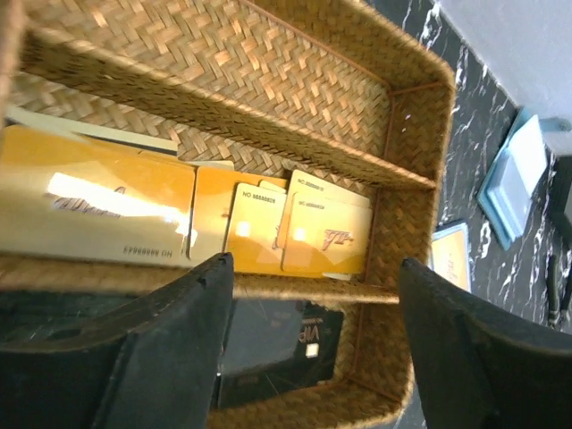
Not the length, the width: how wide is the yellow card at pixel (328, 237)?
A. 8 millimeters B. 15 millimeters C. 53 millimeters D. 29 millimeters
C. 53 millimeters
Quick one: depth of the yellow card at pixel (328, 237)?
A. 287 millimeters B. 477 millimeters
A. 287 millimeters
